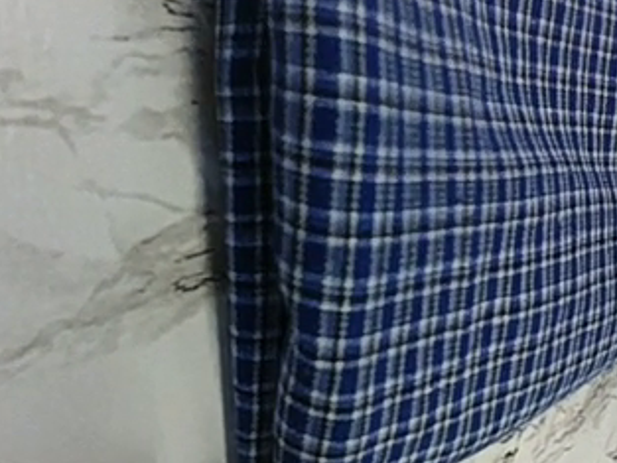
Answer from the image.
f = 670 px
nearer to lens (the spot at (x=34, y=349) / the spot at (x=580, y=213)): The spot at (x=34, y=349)
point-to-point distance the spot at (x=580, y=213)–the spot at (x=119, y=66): 10.0 centimetres
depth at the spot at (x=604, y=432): 23.4 centimetres
